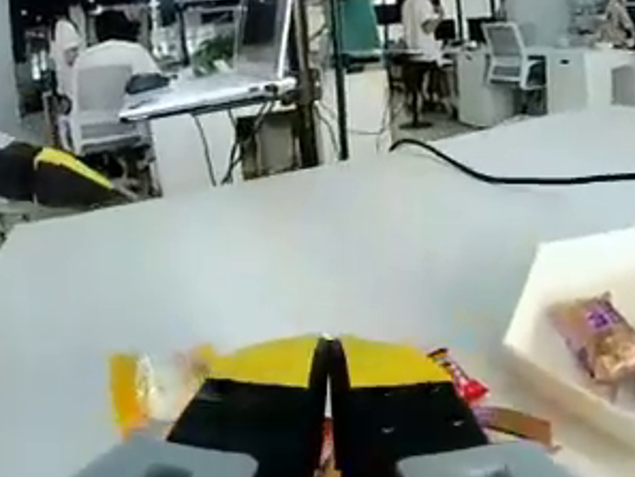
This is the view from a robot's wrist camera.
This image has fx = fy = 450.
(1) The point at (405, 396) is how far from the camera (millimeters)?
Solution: 85
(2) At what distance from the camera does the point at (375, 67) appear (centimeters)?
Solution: 191.5
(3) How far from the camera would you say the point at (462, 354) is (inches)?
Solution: 9.6
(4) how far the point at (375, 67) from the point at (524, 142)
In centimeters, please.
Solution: 141.7
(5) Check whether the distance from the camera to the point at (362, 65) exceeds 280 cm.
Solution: Nope.
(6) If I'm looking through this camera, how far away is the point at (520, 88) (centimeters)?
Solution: 327.0
